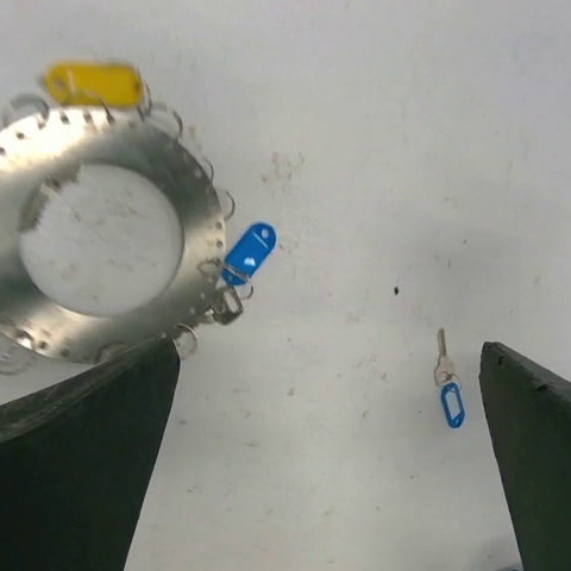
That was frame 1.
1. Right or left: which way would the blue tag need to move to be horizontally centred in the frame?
Left
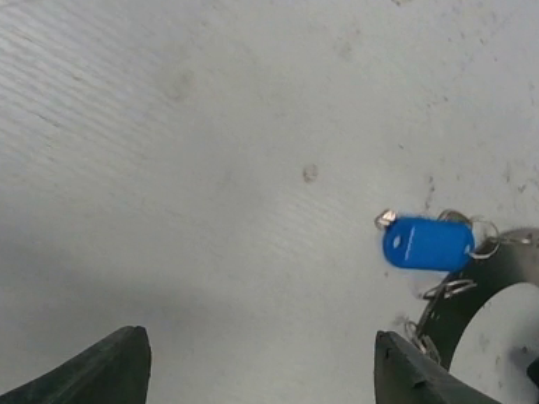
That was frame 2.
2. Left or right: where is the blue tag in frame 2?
Right
